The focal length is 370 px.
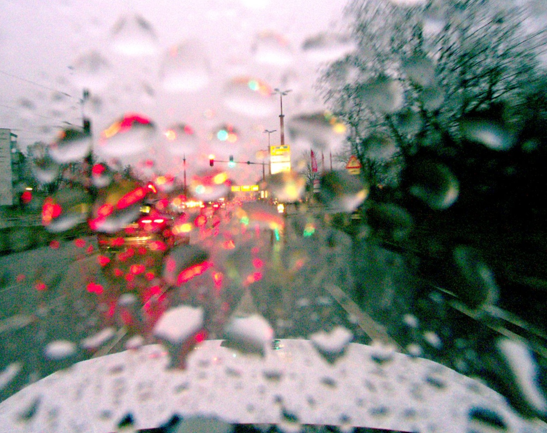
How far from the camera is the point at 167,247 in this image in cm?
875

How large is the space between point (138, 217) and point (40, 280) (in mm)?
2379

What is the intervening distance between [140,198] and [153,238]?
3.31 ft

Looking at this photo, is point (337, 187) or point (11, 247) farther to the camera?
point (337, 187)

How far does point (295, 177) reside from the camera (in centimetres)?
3808

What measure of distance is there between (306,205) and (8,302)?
33.5m

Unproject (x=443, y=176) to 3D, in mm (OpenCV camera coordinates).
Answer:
(11791, -2803, 26609)

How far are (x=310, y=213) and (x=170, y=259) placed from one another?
29.7 m

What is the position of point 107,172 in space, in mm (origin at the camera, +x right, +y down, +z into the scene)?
(-3947, -1028, 8421)

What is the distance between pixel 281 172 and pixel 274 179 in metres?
1.53

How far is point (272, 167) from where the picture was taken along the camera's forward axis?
3797 cm

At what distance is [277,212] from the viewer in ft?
120

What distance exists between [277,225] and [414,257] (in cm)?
2656

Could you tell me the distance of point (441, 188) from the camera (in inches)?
871

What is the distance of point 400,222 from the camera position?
710 inches

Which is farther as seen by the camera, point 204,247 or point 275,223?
point 275,223

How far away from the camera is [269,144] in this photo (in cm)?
3787

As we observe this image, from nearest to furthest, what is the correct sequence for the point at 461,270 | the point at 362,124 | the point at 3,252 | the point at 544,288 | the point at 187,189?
the point at 544,288 < the point at 461,270 < the point at 3,252 < the point at 362,124 < the point at 187,189

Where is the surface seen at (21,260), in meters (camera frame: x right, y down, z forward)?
(-6.84, 1.17, 9.54)

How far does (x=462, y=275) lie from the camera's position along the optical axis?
8.03 metres

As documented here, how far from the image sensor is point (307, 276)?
124ft

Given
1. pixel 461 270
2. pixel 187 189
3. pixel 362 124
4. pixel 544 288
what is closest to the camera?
pixel 544 288

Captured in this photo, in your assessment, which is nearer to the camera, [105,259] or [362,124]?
[105,259]
